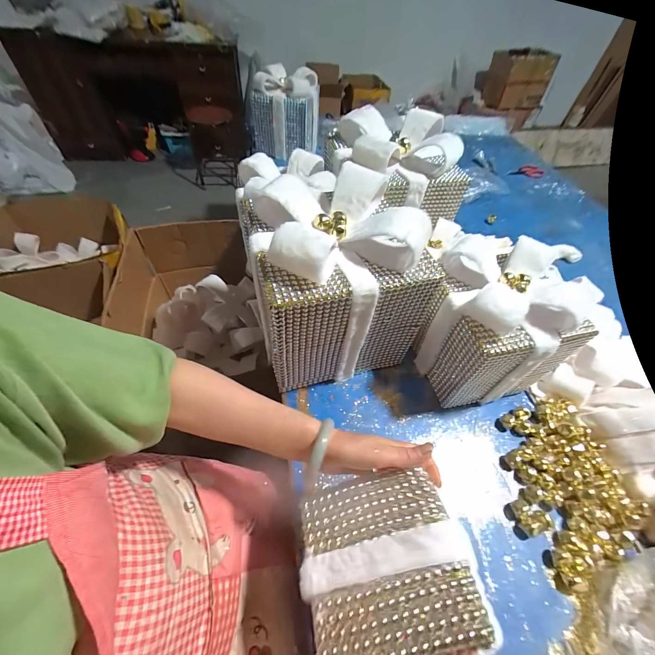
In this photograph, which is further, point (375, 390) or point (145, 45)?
point (145, 45)

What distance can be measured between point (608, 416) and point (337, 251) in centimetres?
53.6

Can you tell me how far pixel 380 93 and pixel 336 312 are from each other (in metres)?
1.900

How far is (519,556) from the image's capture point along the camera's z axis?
17.83 inches

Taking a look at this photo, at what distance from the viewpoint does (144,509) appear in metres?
0.337

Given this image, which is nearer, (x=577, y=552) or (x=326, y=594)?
(x=326, y=594)

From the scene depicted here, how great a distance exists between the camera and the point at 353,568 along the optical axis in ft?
0.968

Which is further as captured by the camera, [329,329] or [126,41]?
[126,41]

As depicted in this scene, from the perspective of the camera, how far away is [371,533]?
12.42 inches

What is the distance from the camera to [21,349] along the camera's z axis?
0.654 feet

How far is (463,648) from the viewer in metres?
0.241

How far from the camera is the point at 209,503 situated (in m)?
0.417

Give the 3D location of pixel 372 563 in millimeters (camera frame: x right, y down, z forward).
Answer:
(43, 225, 290)

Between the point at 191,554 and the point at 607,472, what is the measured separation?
62.4 centimetres

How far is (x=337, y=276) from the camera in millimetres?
433

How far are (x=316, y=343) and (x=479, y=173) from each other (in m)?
0.929

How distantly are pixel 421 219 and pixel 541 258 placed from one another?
0.231m

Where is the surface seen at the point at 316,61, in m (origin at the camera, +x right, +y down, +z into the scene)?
(-0.058, -1.410, 1.613)

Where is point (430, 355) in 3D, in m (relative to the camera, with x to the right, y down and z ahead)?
(0.199, 0.054, 0.589)

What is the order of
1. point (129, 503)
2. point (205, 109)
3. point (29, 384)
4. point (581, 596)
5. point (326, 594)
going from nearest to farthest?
point (29, 384)
point (326, 594)
point (129, 503)
point (581, 596)
point (205, 109)

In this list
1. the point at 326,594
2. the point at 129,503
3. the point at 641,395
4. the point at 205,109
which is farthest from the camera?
the point at 205,109

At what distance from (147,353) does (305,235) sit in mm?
234

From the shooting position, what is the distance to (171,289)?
1339mm
